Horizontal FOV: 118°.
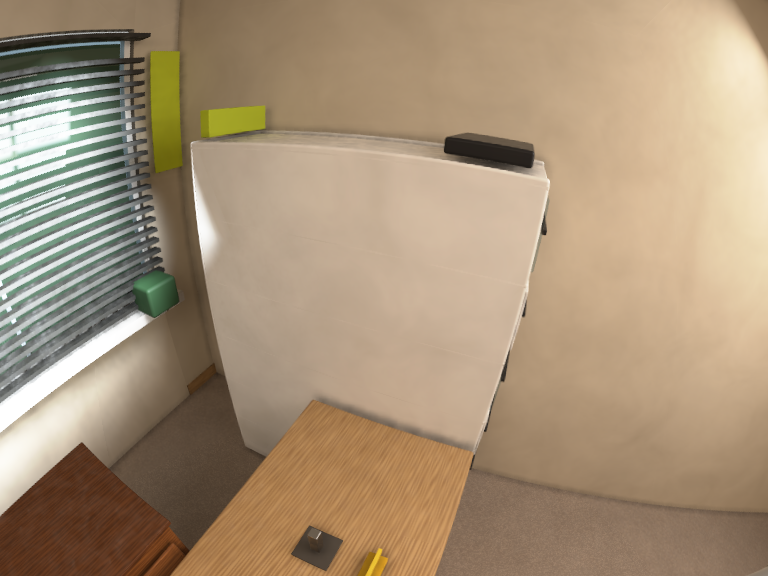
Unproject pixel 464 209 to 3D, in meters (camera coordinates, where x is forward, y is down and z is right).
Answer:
(0.972, -0.211, 0.216)

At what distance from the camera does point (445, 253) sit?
3.438ft

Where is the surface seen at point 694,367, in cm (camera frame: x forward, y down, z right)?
(127.1, 36.5, 142.6)

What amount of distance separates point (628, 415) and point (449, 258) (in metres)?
1.330

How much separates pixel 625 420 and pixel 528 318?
31.42 inches

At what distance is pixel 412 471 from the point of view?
1.221 m

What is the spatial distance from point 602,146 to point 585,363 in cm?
93.4

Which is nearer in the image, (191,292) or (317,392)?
(317,392)

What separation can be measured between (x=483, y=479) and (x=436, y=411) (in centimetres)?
101.1

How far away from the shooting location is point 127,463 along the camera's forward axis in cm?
175.3

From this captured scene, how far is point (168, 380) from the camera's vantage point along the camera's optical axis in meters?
2.146

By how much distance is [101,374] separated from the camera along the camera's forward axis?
5.313ft

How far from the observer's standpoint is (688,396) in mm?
1331

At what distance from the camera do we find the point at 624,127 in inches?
41.32

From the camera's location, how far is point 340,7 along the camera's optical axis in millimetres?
1216

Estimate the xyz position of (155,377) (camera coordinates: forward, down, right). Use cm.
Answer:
(203.0, 57.1, -145.8)

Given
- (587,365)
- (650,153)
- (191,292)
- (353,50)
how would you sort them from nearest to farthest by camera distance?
(650,153), (353,50), (587,365), (191,292)

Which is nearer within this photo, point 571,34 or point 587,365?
point 571,34

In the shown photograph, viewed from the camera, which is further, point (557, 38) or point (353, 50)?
point (353, 50)

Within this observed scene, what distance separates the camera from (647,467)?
157.3 cm

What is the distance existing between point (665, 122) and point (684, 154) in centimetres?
13.8

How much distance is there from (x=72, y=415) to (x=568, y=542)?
2780 mm

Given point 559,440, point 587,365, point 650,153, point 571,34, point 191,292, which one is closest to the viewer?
point 571,34
